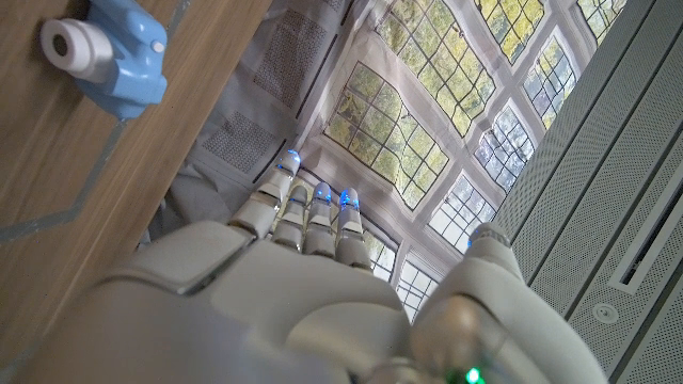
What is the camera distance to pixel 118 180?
33.2cm

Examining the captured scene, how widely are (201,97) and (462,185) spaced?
2.172 ft

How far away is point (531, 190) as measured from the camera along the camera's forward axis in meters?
1.402

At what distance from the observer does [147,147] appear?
0.354 metres

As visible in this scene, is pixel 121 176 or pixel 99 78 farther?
pixel 121 176

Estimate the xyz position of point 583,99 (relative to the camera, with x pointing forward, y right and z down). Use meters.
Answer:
(1.350, 1.352, -0.529)

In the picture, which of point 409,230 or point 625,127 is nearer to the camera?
point 409,230

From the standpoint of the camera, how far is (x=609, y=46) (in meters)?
1.318

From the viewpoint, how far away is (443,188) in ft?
2.171

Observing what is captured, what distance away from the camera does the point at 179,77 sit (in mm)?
336

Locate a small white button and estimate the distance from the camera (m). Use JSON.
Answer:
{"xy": [158, 47], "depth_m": 0.181}

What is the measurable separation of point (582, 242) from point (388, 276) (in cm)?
111.6

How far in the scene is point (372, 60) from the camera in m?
0.510

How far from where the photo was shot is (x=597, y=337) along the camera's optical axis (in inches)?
37.85

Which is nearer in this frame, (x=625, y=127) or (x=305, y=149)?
(x=305, y=149)

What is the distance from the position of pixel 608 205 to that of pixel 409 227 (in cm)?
113.8

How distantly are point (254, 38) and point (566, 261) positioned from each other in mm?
1517

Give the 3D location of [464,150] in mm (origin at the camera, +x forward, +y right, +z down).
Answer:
(660, 331, -127)
